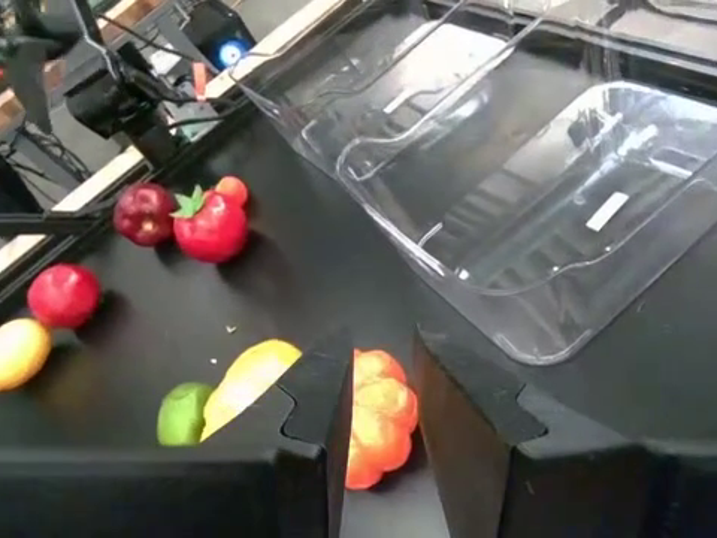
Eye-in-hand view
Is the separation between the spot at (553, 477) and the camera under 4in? Yes
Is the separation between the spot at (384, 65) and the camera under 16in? No
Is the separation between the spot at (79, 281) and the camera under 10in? No
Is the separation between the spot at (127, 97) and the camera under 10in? No
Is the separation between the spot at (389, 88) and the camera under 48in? Yes
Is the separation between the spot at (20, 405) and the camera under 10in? No
